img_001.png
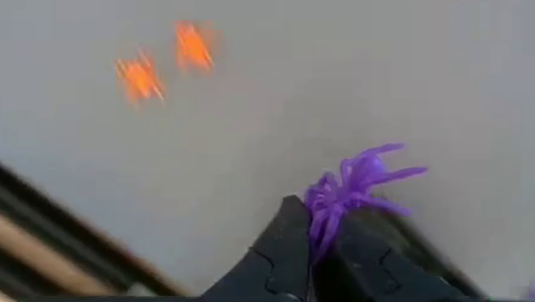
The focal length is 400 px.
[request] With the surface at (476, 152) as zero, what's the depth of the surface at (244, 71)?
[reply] About -0.048 metres
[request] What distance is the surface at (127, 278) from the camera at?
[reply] About 0.276 metres
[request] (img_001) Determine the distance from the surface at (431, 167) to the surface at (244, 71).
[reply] About 0.159 metres
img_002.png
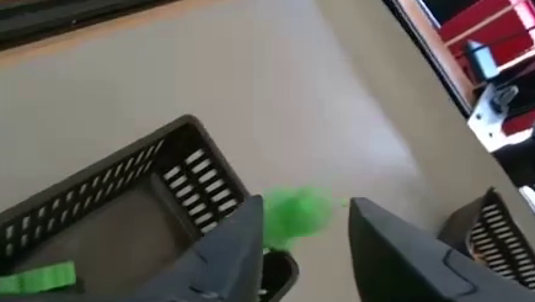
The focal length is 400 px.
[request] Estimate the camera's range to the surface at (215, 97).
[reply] About 0.309 metres
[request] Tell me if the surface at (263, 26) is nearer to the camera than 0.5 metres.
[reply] Yes
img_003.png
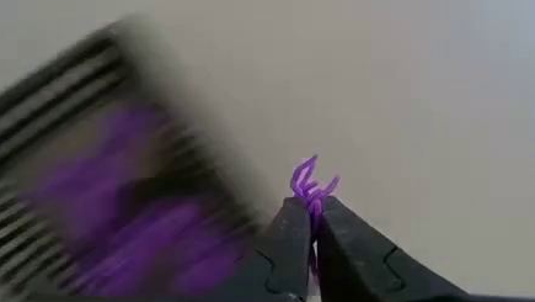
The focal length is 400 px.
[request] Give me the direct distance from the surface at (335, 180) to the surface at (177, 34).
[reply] About 0.121 metres
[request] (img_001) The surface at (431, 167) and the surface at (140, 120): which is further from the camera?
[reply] The surface at (431, 167)
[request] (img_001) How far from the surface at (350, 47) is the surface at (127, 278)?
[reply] About 0.219 metres
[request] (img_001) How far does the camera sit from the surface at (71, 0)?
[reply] About 0.226 metres
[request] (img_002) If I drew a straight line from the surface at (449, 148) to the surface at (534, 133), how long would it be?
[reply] About 0.095 metres
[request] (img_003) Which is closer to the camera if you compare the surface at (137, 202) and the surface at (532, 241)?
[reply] The surface at (137, 202)
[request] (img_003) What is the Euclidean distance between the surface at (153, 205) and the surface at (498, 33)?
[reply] About 0.258 metres
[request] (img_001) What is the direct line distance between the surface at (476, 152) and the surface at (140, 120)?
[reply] About 0.247 metres
